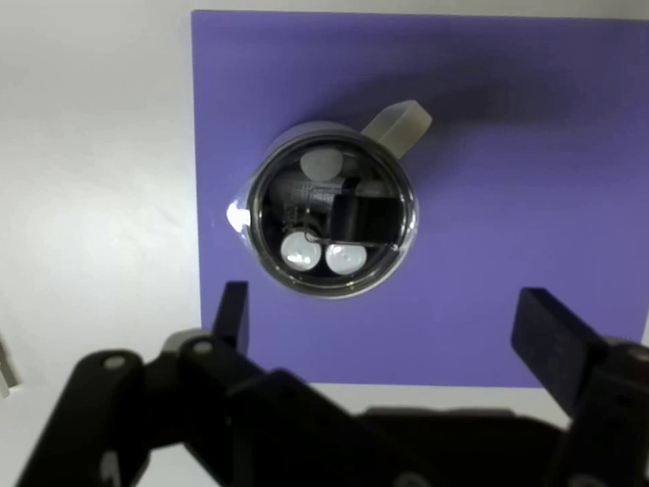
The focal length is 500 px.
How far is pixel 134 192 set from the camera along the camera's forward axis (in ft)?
1.08

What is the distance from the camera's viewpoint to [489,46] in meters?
0.32

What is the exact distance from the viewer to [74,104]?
1.019ft

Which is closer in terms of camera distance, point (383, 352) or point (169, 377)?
point (169, 377)

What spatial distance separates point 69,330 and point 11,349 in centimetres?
4.9

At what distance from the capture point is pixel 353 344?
14.72 inches

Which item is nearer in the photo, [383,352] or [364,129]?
[364,129]

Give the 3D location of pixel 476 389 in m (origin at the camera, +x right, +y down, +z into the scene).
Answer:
(0.117, 0.113, 0.392)

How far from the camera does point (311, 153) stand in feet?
0.78

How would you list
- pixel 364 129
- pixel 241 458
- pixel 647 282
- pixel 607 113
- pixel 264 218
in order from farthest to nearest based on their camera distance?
1. pixel 647 282
2. pixel 607 113
3. pixel 364 129
4. pixel 264 218
5. pixel 241 458

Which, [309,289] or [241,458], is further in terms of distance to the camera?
[309,289]

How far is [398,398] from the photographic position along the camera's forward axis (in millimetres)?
390

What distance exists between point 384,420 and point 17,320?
0.35 metres

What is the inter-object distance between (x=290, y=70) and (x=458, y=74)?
0.11 metres

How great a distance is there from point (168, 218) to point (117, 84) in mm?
92

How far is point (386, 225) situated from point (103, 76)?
20.5 centimetres

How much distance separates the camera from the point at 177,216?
33.6 cm

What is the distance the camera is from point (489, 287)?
36.7cm

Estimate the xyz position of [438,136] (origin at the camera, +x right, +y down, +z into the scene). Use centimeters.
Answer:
(7.5, -7.1, 33.3)

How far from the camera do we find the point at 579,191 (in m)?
0.35

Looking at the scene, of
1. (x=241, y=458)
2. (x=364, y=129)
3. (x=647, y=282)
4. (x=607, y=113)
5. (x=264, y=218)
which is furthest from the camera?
(x=647, y=282)

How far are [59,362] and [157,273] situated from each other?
0.353ft

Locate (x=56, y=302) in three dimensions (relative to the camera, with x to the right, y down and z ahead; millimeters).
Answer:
(-195, 43, 348)
